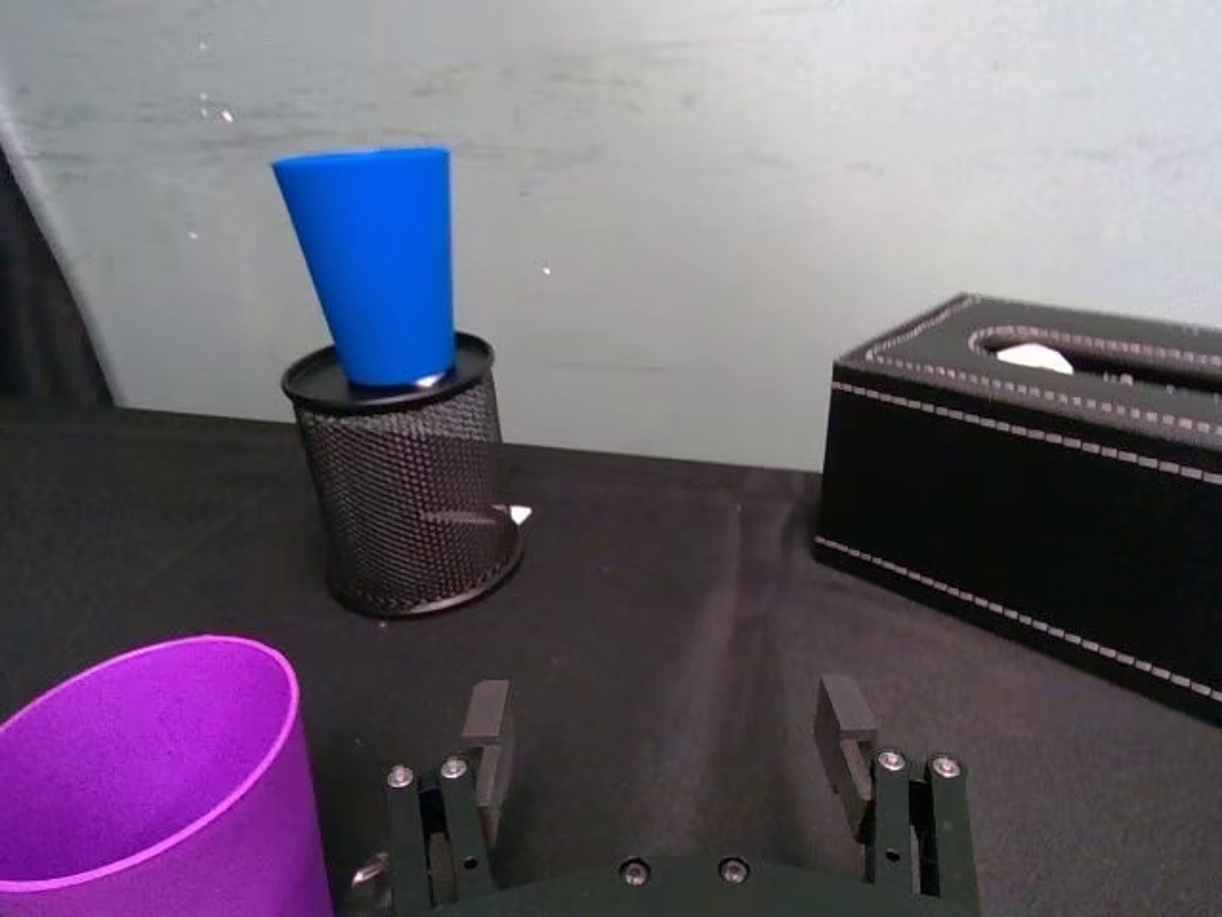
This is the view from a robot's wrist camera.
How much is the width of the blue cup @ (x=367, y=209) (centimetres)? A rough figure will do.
5
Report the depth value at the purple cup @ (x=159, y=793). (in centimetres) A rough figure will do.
18
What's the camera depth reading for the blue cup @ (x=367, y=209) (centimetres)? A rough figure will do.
25
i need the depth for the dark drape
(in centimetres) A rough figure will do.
86
